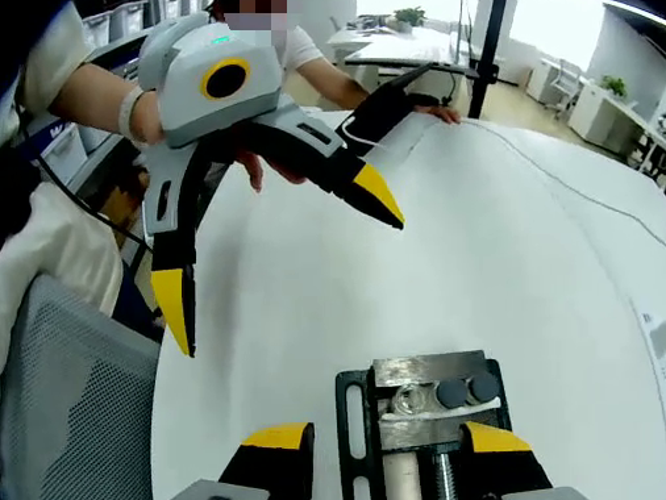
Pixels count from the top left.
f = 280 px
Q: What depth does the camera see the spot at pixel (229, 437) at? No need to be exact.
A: 0.18 metres
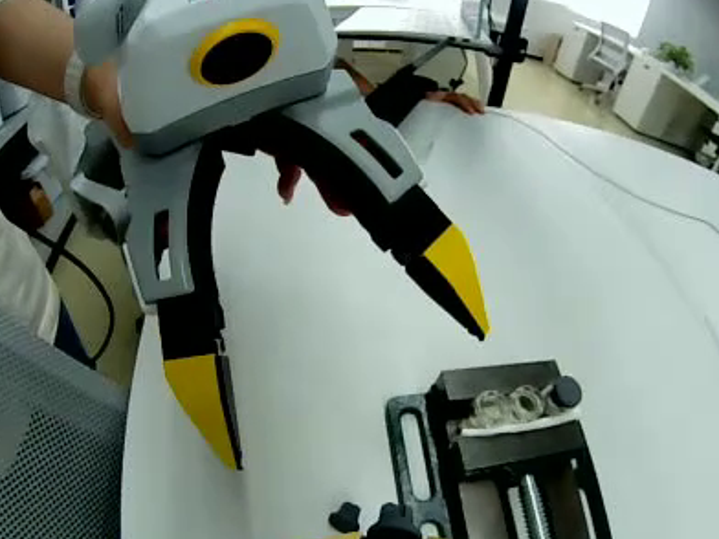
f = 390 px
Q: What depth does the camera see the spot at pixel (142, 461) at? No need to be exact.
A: 0.21 metres
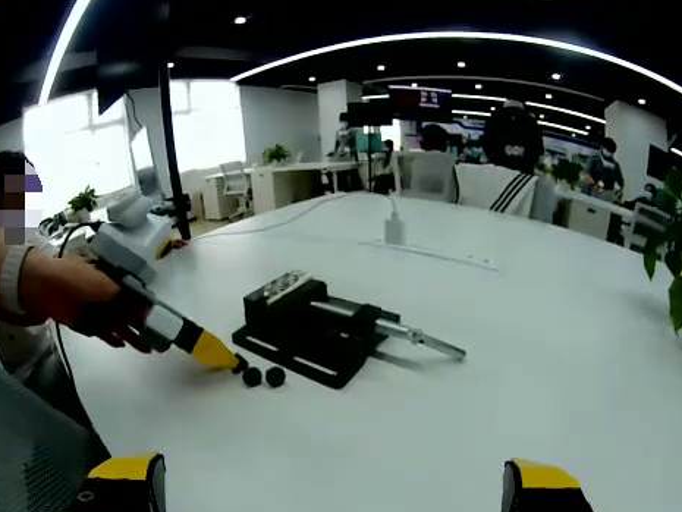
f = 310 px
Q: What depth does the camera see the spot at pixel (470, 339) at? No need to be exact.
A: 0.32 metres
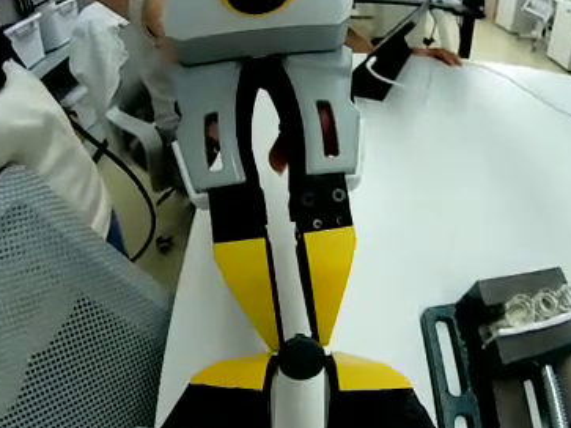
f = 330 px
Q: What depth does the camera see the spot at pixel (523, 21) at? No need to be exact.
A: 2.70 metres
